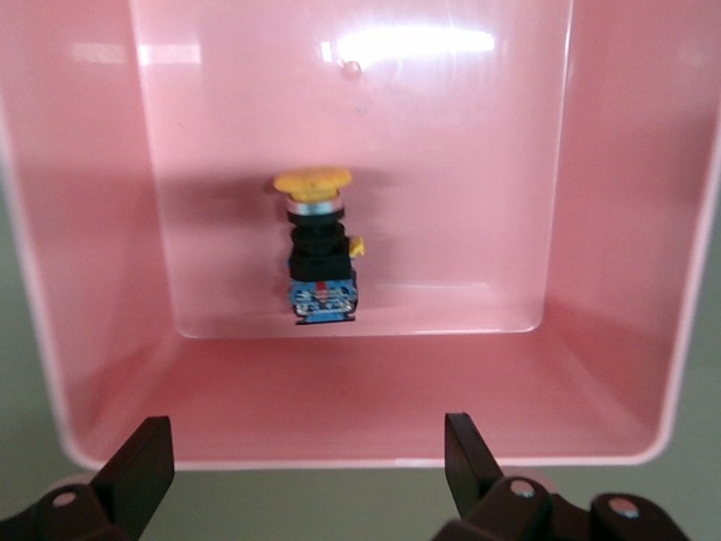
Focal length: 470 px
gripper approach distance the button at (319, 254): 0.085 metres
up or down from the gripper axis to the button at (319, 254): up
